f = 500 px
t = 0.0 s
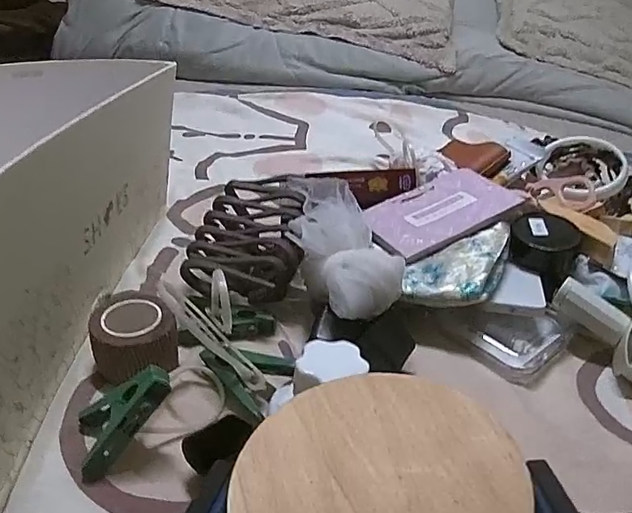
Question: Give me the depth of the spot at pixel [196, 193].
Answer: Maybe 40.5 centimeters.

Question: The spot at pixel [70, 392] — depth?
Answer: Depth: 20.8 centimeters.

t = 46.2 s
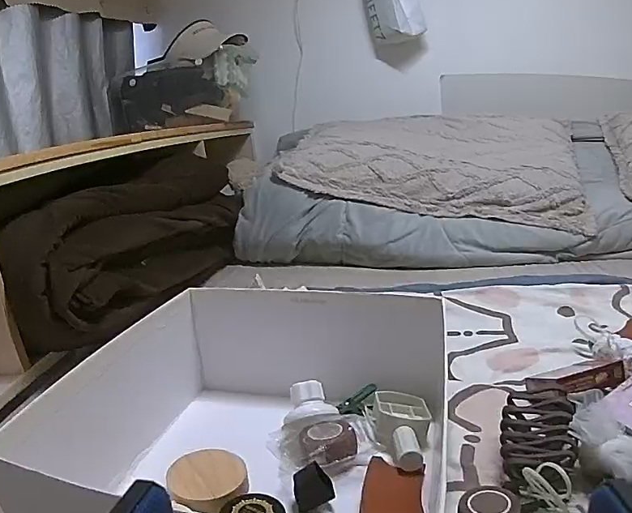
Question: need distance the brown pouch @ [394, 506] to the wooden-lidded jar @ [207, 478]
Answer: Estimated: 14.9 centimeters.

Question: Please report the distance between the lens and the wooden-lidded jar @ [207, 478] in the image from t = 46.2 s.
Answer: 35.8 centimeters from the camera.

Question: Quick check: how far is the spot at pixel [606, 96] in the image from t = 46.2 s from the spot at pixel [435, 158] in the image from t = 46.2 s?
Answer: They're about 63.6 centimeters apart.

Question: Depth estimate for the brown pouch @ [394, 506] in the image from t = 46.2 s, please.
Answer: 31.1 centimeters.

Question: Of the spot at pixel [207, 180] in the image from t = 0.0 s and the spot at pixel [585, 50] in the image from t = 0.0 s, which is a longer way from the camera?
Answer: It's the spot at pixel [585, 50] in the image from t = 0.0 s.

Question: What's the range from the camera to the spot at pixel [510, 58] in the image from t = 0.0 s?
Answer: The camera is 88.3 centimeters from the spot at pixel [510, 58] in the image from t = 0.0 s.

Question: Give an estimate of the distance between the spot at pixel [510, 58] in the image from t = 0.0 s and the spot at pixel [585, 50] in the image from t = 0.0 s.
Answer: That's roughly 18.0 centimeters.

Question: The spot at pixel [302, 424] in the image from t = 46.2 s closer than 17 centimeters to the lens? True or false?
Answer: false

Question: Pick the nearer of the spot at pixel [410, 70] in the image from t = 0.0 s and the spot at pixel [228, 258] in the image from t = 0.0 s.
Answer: It looks like the spot at pixel [228, 258] in the image from t = 0.0 s is nearer.

